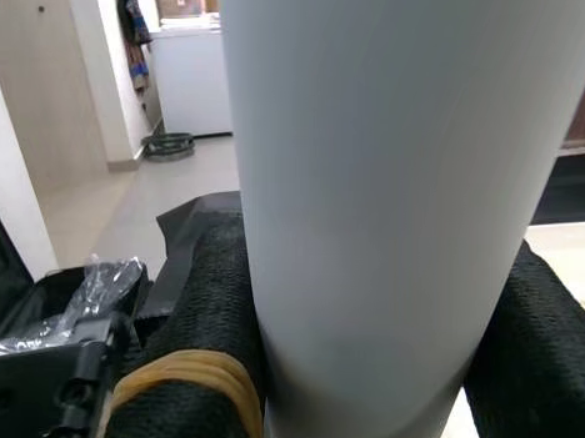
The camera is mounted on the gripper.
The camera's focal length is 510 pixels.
Does the surface at [534, 367] appear closer to the camera than the surface at [213, 236] in this picture?
A. No
B. Yes
Answer: B
Can you tell how far the surface at [73, 418] is from the camera?
A. 11 centimeters
B. 16 centimeters
Answer: A
The surface at [360, 100] and the surface at [58, 428]: which one is nearer to the camera?
A. the surface at [360, 100]
B. the surface at [58, 428]
Answer: A
Which of the two, the surface at [190, 308] or the surface at [88, 360], is further from the camera?
A. the surface at [190, 308]
B. the surface at [88, 360]
Answer: B
How long would a straight line from the surface at [360, 100] to the surface at [534, 367] be?
Answer: 4 centimeters
Find the distance between the surface at [213, 236] and the surface at [73, 418].
A. 3 centimeters
B. 1 centimeter
C. 2 centimeters
D. 6 centimeters
Answer: D
